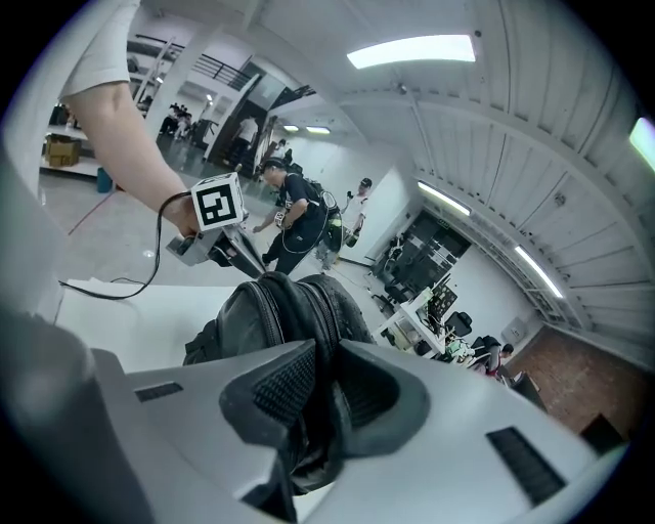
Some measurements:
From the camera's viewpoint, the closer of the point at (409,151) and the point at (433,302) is the point at (433,302).
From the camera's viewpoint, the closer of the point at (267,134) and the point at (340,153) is the point at (340,153).
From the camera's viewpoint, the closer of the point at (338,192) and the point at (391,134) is the point at (391,134).
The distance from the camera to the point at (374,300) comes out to 311 cm.
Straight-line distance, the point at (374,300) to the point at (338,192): 251 cm.
